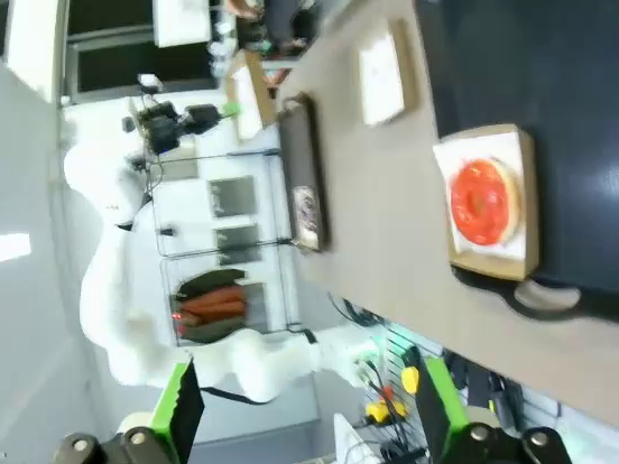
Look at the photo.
Which is the closer of the two, the red donut at (x=483, y=203) or point (x=17, y=249)? Reply in plain English. -> The red donut at (x=483, y=203).
Which is the closer of the two, point (x=231, y=28) or point (x=190, y=50)? Reply in plain English. -> Point (x=231, y=28).
Which is the closer of the two, point (x=381, y=447) or point (x=0, y=33)? Reply in plain English. -> Point (x=381, y=447).
Which is the closer of the two, point (x=288, y=70) or point (x=25, y=463)? Reply in plain English. -> Point (x=25, y=463).
Give me the direct distance from point (x=288, y=70) to the red donut at (x=483, y=203). Report lengths in m. Roughly is fine. Reply in plain English. -> Just about 3.3 m.
How far from point (x=17, y=249) is point (x=0, y=33), in m? Roughly is fine. Reply in plain English. -> 2.6 m or so.
